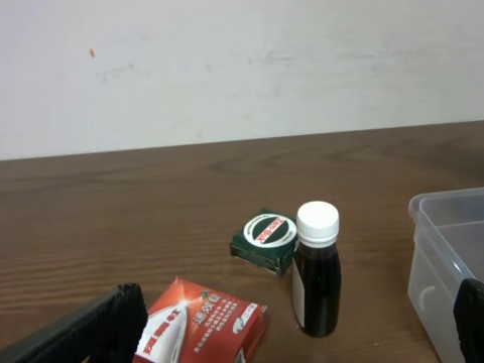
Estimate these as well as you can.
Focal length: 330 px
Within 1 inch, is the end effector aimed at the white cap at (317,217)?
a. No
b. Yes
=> a
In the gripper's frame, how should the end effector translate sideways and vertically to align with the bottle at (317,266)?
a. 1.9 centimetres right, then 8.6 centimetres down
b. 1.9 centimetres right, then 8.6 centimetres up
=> a
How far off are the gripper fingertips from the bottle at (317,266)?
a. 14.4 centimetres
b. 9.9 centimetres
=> a
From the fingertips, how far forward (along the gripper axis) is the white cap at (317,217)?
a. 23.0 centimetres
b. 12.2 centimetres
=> b
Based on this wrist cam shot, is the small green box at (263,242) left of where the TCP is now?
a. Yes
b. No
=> a
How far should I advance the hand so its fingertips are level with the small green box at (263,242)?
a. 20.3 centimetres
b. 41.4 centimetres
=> a
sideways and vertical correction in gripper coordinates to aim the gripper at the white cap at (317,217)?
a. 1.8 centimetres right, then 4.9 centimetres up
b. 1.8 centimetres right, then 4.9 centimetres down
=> b
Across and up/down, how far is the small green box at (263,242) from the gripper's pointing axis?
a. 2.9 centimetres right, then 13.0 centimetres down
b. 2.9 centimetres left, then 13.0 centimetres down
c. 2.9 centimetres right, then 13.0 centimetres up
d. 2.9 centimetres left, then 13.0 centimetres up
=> b
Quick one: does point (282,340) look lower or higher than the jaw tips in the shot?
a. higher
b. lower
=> b
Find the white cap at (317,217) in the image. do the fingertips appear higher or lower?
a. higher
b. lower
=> b
